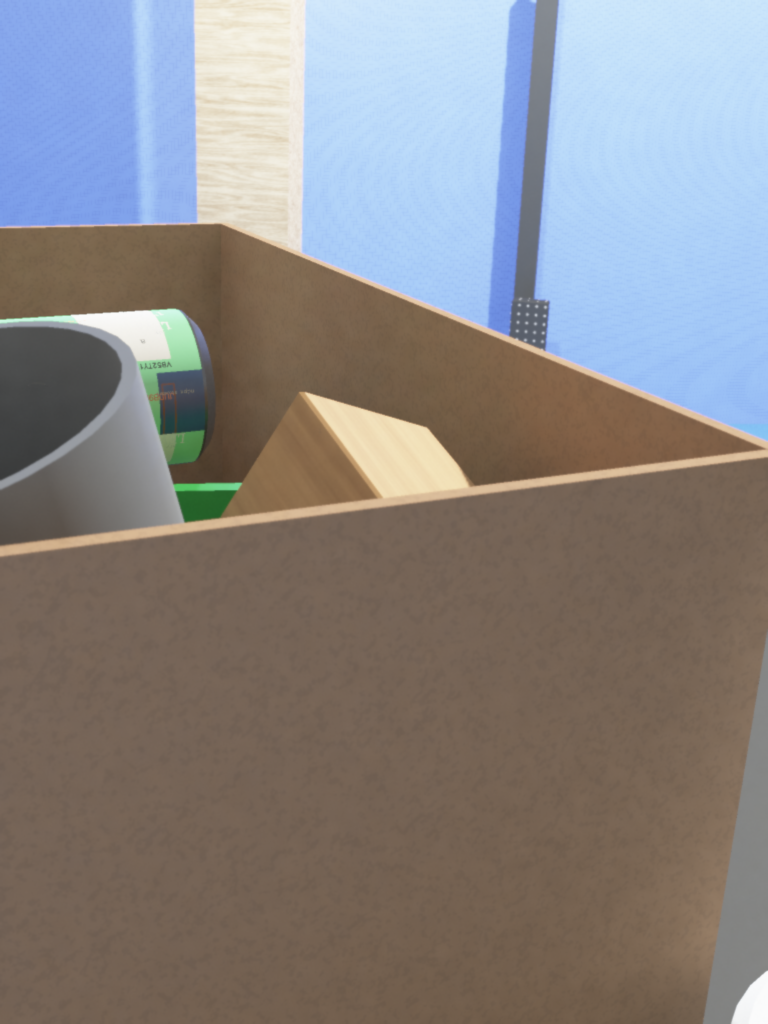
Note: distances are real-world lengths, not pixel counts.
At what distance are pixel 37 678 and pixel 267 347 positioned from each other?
1.154 ft

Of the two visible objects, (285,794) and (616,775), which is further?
(616,775)

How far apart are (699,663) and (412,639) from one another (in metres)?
0.076

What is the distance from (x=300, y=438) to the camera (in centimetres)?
31.6

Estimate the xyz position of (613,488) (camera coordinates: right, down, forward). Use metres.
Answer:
(0.046, -0.005, 0.247)

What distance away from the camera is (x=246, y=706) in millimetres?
226

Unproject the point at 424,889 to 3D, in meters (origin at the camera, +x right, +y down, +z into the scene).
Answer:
(0.009, 0.080, 0.261)

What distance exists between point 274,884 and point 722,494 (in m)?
0.123

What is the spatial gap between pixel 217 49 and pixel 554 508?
2458 mm

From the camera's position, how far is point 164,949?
23.6cm

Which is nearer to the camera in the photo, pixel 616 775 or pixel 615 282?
pixel 616 775

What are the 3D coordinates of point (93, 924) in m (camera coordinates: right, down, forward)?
(-0.054, 0.076, 0.227)

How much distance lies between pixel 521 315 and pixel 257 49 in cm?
91.5

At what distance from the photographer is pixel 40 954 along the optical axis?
224 millimetres

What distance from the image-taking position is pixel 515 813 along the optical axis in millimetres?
265

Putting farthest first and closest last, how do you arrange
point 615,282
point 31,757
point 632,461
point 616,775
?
1. point 615,282
2. point 632,461
3. point 616,775
4. point 31,757

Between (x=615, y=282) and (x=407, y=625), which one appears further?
(x=615, y=282)

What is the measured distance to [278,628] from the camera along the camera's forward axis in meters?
0.223

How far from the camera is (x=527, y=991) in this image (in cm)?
28.6

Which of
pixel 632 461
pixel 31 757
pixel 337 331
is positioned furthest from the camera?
pixel 337 331

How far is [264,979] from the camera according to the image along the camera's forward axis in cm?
25.0

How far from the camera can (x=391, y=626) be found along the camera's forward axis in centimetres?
23.4

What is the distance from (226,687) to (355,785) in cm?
3.8
